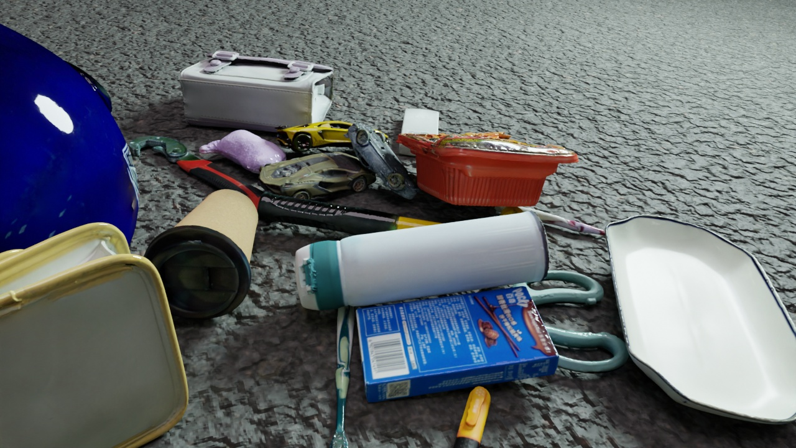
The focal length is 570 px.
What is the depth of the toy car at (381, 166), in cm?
71.7
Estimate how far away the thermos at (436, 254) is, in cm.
52.3
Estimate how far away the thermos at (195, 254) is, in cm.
54.2
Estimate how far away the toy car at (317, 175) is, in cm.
71.0
